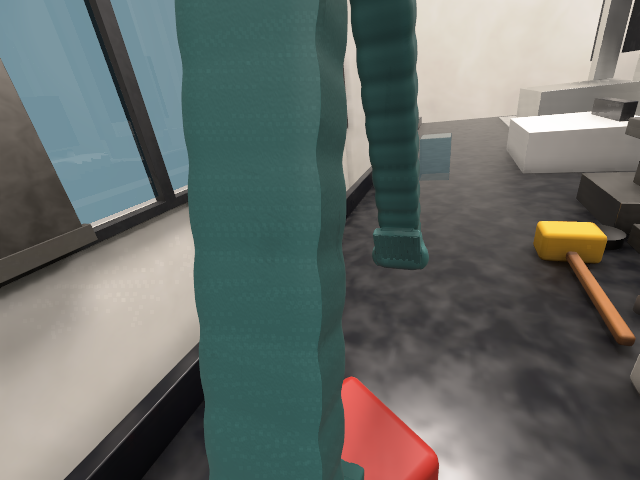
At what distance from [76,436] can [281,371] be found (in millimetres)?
1286

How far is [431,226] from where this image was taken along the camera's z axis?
66.9cm

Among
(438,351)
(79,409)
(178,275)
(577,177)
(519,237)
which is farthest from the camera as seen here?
(178,275)

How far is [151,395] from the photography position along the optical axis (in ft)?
0.948

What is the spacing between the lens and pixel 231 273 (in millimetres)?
68

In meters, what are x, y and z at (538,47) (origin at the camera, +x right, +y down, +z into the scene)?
(1.637, -1.442, 2.293)

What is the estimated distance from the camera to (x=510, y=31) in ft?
7.585

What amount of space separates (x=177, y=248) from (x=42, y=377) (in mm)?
566

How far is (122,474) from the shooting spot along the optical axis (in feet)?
0.827

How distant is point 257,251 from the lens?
0.213 ft

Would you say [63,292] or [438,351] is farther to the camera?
[63,292]

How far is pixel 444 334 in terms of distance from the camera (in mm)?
380

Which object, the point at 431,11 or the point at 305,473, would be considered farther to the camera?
the point at 431,11

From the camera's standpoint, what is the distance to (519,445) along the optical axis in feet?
0.845

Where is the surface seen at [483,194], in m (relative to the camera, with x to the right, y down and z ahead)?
(0.432, -0.120, 0.808)

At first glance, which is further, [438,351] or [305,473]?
[438,351]

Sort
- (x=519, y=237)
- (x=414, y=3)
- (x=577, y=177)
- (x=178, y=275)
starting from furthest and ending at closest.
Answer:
(x=178, y=275) → (x=577, y=177) → (x=519, y=237) → (x=414, y=3)

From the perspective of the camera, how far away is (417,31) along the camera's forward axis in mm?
2521

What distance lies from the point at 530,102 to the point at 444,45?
121.3cm

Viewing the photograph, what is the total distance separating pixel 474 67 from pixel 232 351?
10.109 feet

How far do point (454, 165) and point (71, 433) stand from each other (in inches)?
60.03

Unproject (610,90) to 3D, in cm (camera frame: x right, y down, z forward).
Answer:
(128.1, -65.9, 135.0)

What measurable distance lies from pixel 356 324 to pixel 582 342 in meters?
0.256
